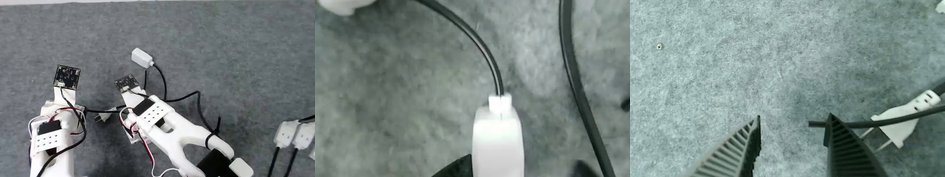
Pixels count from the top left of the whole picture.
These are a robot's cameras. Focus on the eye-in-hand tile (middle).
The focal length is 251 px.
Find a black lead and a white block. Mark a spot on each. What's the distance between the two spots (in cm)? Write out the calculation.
Black lead: at (477, 43), depth ≈ 10.1 cm
White block: at (498, 168), depth ≈ 10.2 cm
Gap across the image ≈ 5.1 cm
Depth gap = 10.2 − 10.1 = 0.1 cm
Total distance = √(gap across the image² + depth gap²) = √(5.1² + 0.1²) = 5.1 cm
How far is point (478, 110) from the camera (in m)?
0.112
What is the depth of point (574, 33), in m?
0.106
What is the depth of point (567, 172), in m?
0.131
